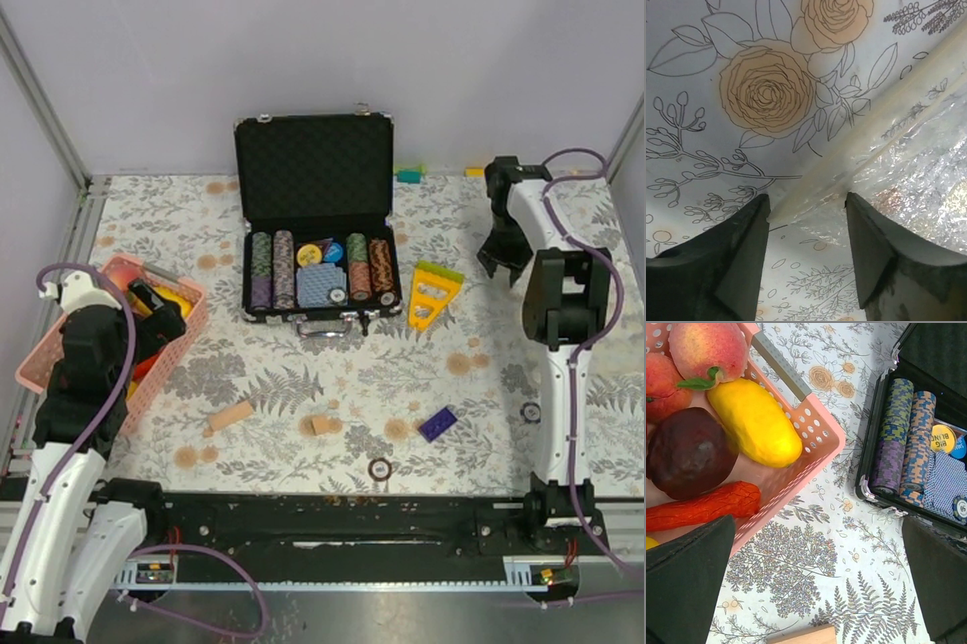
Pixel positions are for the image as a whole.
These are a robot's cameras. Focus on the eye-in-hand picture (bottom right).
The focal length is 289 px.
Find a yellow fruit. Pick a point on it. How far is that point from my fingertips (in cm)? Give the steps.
Where the fingertips would meet: pixel (817, 522), depth ≈ 14.9 cm
Yellow fruit: pixel (753, 420), depth ≈ 29.4 cm
Forward = object depth - fingertip depth = 29.4 - 14.9 = 14.5 cm
Right of the fingertips ≈ -6.7 cm
Down from the fingertips ≈ -8.7 cm
Total distance = √(forward² + right² + down²) = √(14.5² + (-6.7)² + (-8.7)²) = 18.2 cm
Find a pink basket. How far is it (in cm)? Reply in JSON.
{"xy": [817, 423], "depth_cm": 30.8}
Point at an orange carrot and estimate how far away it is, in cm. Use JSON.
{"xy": [683, 510], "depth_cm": 27.1}
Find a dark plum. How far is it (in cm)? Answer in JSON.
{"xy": [690, 453], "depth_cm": 24.5}
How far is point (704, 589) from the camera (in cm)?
11.2
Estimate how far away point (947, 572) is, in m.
0.10
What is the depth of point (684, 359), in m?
0.25
